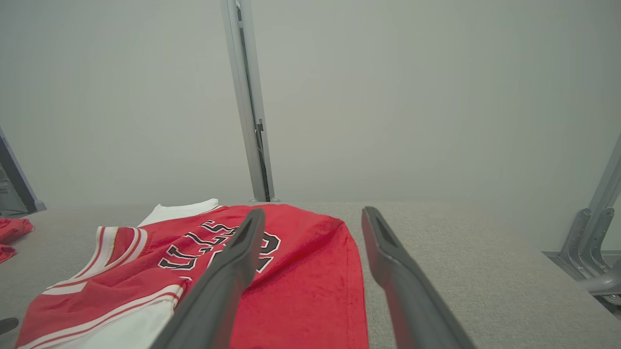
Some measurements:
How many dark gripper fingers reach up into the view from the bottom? Two dark gripper fingers reach into the view.
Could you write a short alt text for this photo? A robot gripper faces a red and white jersey with black lettering, laid out in front of a pale wall.
Give me the range from the camera to the point at <399, 264>. (Unit: mm) Digits only. 74
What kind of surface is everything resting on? A speckled grey surface
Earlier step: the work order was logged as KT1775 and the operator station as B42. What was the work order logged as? KT1775
Which of the two, the point at <92, 108> or the point at <273, 295>, is further from the camera? point at <92, 108>
